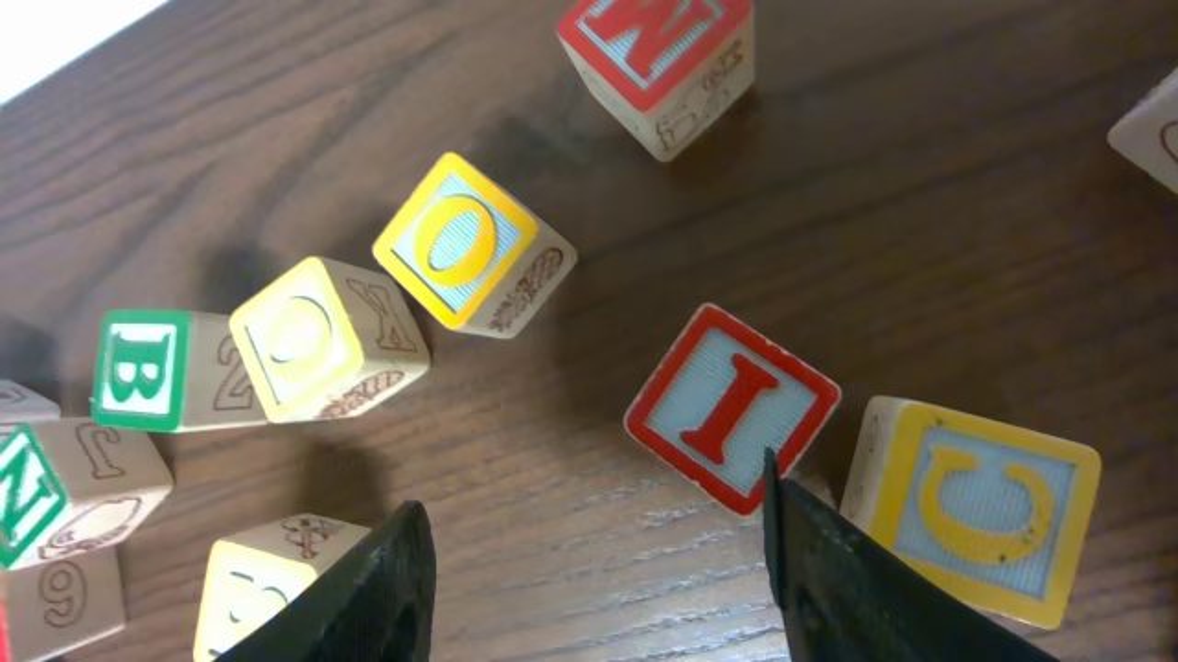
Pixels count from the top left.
Question: Estimate the distance from the camera to the green-edged block at [140, 366]. A rough figure will do.
Answer: Roughly 15 cm from the viewpoint.

Question: What's the red-edged block at [733, 398]'s width? A rough figure will do.
Answer: Around 3 cm across.

Question: How wide does the hand have to open to take the yellow-edged block at [468, 249]? A rough figure will do.
Answer: 4 cm, roughly.

Question: How much is the distance from the yellow-edged block at [468, 249] to the red-edged block at [733, 398]? A rough figure will do.
Answer: It comes to 6 cm.

Question: Range to the yellow-edged block at [468, 249]? A rough figure will do.
Answer: Its depth is about 13 cm.

